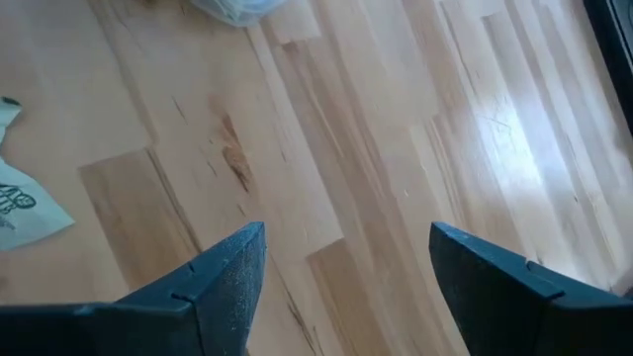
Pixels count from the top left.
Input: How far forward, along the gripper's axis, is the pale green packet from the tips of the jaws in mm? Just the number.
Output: 46
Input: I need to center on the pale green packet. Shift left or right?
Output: left
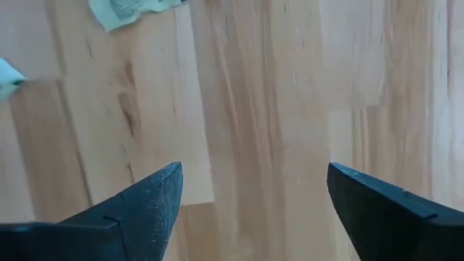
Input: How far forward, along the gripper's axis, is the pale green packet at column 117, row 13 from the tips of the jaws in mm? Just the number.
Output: 74
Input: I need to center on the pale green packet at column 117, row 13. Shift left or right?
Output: left
